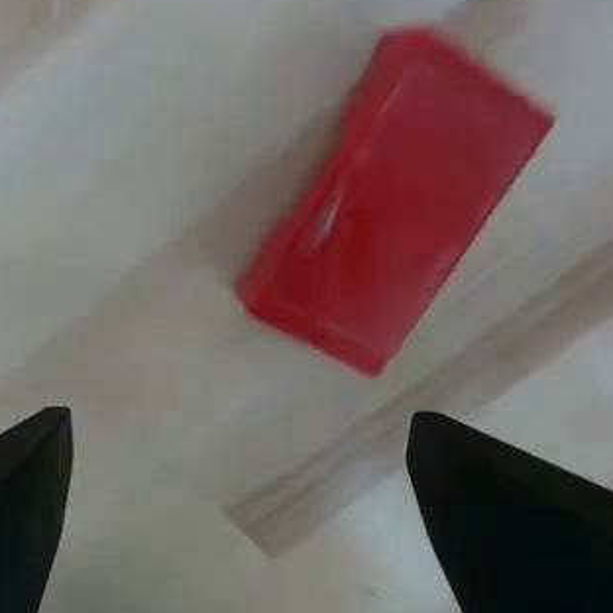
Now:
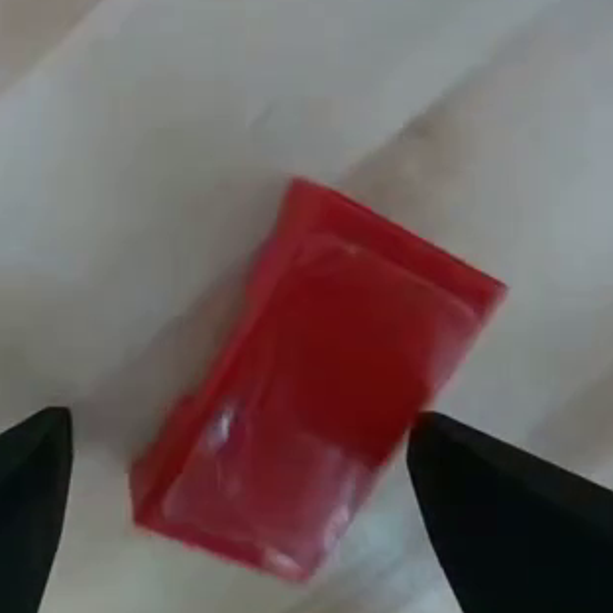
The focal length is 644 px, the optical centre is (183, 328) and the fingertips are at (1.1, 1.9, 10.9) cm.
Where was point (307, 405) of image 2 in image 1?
[391, 211]
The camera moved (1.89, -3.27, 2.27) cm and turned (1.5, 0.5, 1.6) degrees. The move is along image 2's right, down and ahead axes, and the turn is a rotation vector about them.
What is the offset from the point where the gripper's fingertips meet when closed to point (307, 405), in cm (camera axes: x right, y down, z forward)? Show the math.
Same point in image 1: (391, 211)
Lens distortion: small
Corrected for the turn = (391, 211) rotated by (-1.5, -0.5, -1.6) degrees = (381, 223)
Disparity in y = 223 − 405 = -182 px
Pixels from centre = 223 − 328 = -105 px
Depth = (focal length × move down − pixels from centre × move ahead) / disparity = (644 × (-3.27) − (-105) × 2.27) / (-182) = (-2105.88 − (-238.35)) / (-182) = -1867.53 / (-182) = 10.3 cm
Right of the camera = (x − centre x) × depth / focal length = (307 − 183) × 10.3 / 644 = 2.0 cm
Down from the camera = (y − centre y) × depth / focal length = (405 − 328) × 10.3 / 644 = 1.2 cm
Offset = (right, down, depth) − fingertips = (2.0, 1.2, 10.3) − (1.1, 1.9, 10.9) = (0.9, -0.7, -0.6) cm
If I closed now, would that point be between the fingertips? yes
